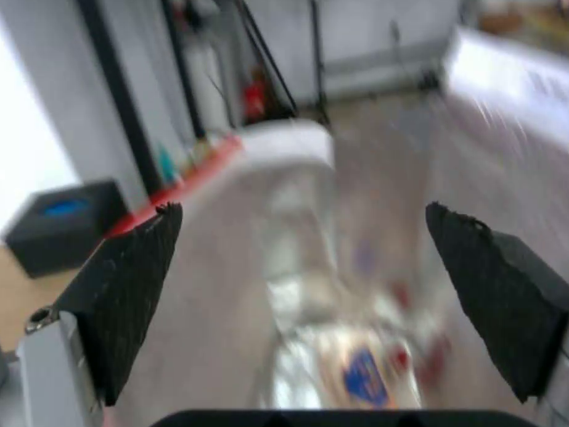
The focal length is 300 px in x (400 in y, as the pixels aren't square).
From the lens, pixel column 397, row 92 is about 103 inches away.
From the lens, pixel column 17, row 322 is about 23 inches away.
From the lens, pixel column 184, row 242 is about 11 inches away.
From the lens, pixel column 7, row 312 is about 24 inches away.
From the lens, pixel column 431, row 189 is about 12 inches away.
From the lens, pixel column 219, row 245 is about 12 inches away.
The z-distance from the camera to pixel column 428, row 146 is 12 inches.
